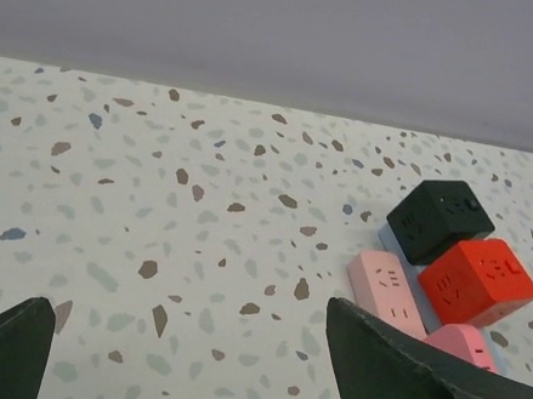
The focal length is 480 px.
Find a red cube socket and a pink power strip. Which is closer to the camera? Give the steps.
Red cube socket: at (477, 281), depth: about 38.4 cm
Pink power strip: at (380, 286), depth: about 42.4 cm
Comparison: 38.4 < 42.4
Closer to the camera: red cube socket
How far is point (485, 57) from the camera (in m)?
0.60
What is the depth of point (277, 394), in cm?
36.4
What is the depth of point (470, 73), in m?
0.62
